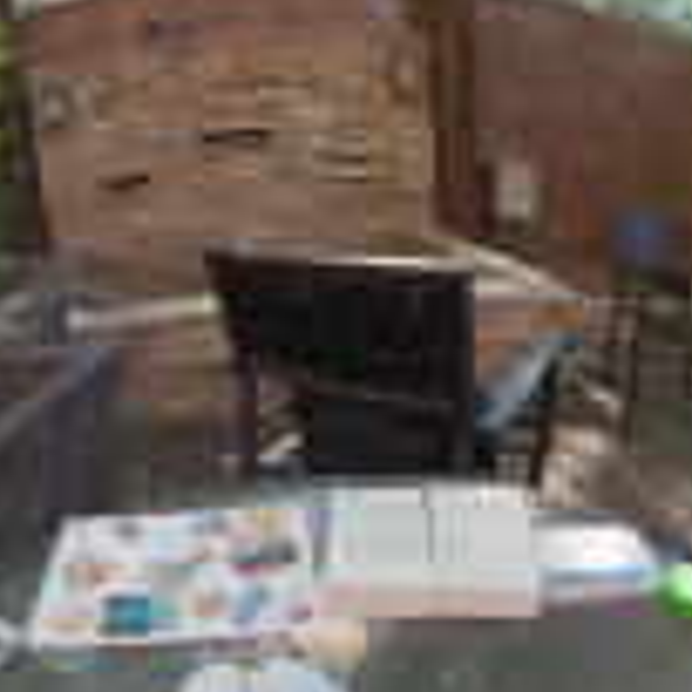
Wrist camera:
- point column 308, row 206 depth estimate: 3.9 m.
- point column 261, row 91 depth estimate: 3.6 m.
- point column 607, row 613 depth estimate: 0.4 m.
